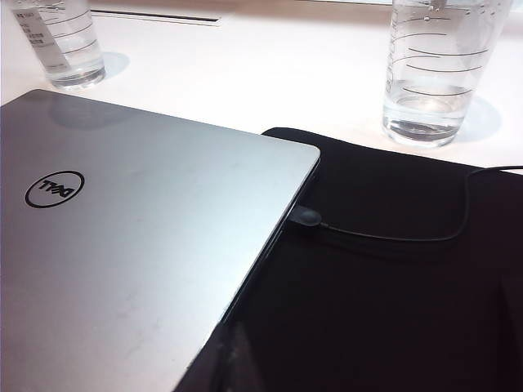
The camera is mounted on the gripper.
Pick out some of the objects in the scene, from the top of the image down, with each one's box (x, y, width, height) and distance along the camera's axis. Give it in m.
clear measuring cup: [383, 0, 129, 147]; 0.261 m
clear measuring cup: [9, 0, 96, 89]; 0.397 m
silver Dell laptop: [1, 91, 318, 301]; 0.228 m
black desk mat: [235, 128, 288, 264]; 0.200 m
black USB cable: [288, 166, 235, 77]; 0.240 m

